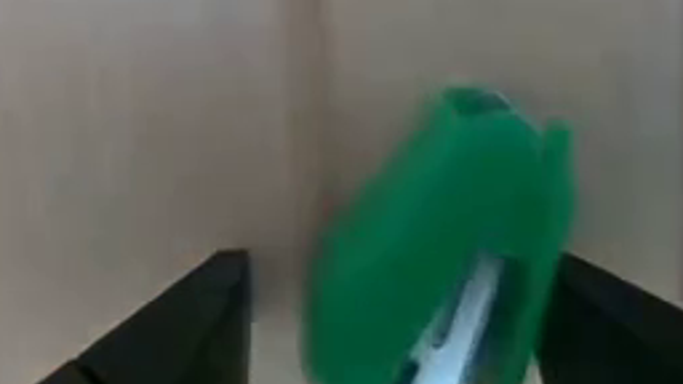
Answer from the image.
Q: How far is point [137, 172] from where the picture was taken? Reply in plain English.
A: 11.2 cm from the camera.
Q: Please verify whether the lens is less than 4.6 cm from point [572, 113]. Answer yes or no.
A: No.
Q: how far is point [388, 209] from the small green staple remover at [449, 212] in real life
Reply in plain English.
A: Approximately 0.7 cm.
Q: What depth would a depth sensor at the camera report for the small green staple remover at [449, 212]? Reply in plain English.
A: About 9.6 cm.
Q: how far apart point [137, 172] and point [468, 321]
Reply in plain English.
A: ~4.6 cm
